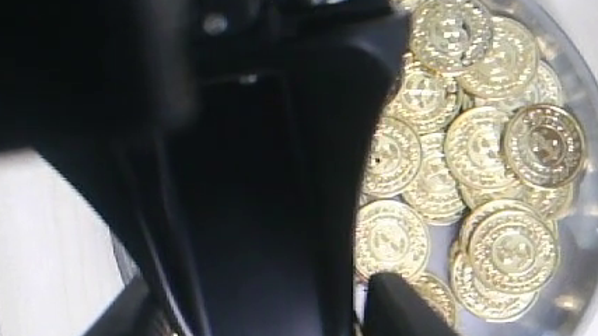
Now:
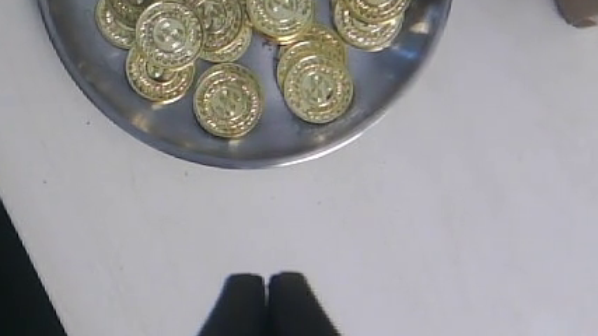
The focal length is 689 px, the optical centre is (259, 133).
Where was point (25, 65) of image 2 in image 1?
[77, 248]
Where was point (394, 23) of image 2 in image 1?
[525, 298]
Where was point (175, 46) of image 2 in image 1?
hidden
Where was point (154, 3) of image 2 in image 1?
hidden
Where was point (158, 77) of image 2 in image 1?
hidden
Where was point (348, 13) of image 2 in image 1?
[470, 271]
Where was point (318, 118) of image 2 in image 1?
out of view
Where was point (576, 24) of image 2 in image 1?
out of view
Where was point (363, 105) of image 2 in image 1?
out of view
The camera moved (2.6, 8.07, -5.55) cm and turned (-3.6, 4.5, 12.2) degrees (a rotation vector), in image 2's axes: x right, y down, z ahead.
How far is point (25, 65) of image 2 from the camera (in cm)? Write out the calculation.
Match in image 1: (77, 248)
Lens distortion: small
With the camera's turn undone = (77, 248) rotated by (3.6, -4.5, -12.2) degrees = (45, 248)
Parallax in y = 248 - 65 = 183 px
Pixels from centre = 248 - 133 = 115 px
Depth = (focal length × move down - pixels from centre × move ahead) / parallax = (689 × 8.07 - 115 × (-5.55)) / 183 = (5560.23 - (-638.25)) / 183 = 6198.48 / 183 = 33.9 cm
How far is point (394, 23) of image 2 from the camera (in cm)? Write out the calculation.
Match in image 1: (525, 298)
Lens distortion: small
With the camera's turn undone = (525, 298) rotated by (3.6, -4.5, -12.2) degrees = (485, 197)
Parallax in y = 197 - 23 = 174 px
Pixels from centre = 197 - 133 = 64 px
Depth = (focal length × move down - pixels from centre × move ahead) / parallax = (689 × 8.07 - 64 × (-5.55)) / 174 = (5560.23 - (-355.2)) / 174 = 5915.43 / 174 = 34.0 cm
